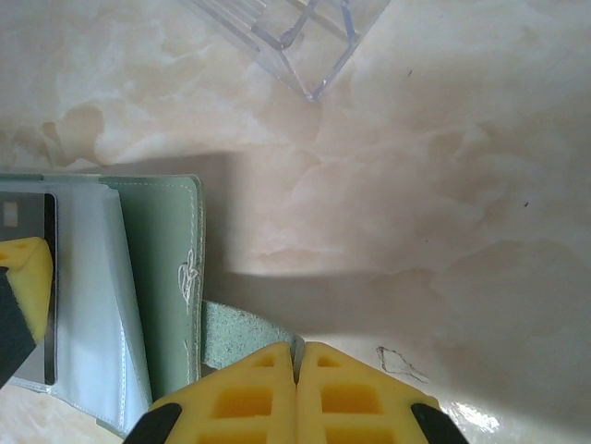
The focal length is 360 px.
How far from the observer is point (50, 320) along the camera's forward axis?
143 millimetres

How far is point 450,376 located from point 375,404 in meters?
0.05

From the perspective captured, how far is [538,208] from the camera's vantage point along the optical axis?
0.314 feet

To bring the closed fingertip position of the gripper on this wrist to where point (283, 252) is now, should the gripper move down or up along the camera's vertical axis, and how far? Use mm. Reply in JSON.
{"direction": "up", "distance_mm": 26}

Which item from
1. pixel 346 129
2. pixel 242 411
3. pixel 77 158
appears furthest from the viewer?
pixel 77 158

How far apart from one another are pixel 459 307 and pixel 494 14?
81 millimetres

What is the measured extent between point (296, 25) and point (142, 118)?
0.233 feet

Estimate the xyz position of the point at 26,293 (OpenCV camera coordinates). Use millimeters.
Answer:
(-93, 23, 124)

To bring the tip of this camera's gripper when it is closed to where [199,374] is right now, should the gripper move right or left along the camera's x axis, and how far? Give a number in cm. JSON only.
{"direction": "left", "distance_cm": 3.3}

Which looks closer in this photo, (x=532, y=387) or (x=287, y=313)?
(x=532, y=387)

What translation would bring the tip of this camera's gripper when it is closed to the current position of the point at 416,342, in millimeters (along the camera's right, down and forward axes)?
(36, 0, 16)

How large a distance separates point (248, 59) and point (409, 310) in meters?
0.10

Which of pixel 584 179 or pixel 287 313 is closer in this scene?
pixel 584 179

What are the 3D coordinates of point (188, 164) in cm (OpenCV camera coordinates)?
(-4.0, -2.3, 13.7)

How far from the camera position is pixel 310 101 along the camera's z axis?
0.388ft

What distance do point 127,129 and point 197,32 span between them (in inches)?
1.88

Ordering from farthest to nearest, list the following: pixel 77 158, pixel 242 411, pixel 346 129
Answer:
pixel 77 158
pixel 346 129
pixel 242 411

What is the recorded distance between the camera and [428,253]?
0.11 m

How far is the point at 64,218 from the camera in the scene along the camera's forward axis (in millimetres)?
139

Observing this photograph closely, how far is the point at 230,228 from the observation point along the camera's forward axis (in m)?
0.13

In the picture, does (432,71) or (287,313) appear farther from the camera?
(287,313)

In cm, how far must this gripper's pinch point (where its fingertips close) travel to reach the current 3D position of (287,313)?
3.2

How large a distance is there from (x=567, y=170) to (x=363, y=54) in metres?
0.07

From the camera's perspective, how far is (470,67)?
0.10 m

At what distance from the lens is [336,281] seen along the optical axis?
0.12 m

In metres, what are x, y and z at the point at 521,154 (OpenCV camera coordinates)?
(0.061, -0.019, 0.097)

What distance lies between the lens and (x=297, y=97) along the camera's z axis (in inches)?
4.71
